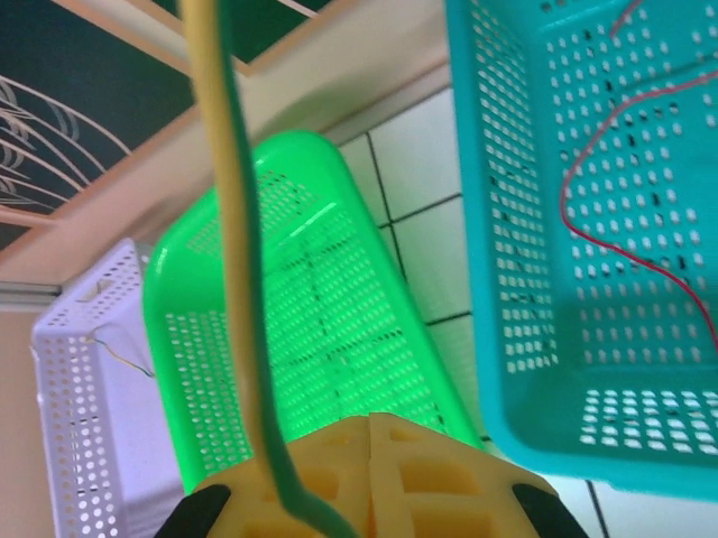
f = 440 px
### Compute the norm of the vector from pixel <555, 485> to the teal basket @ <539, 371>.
4 inches

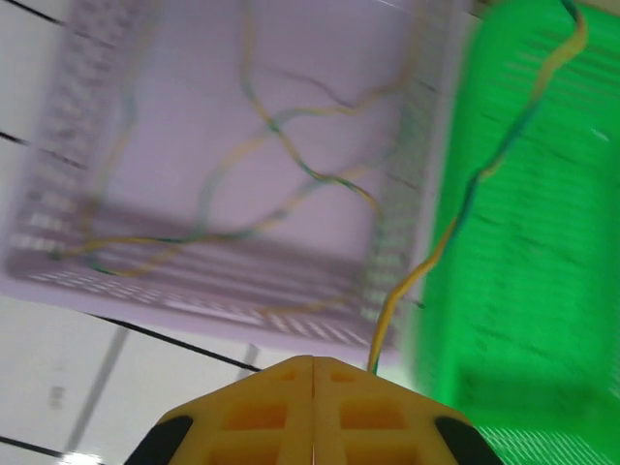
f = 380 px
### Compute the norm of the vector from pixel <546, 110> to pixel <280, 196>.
11 inches

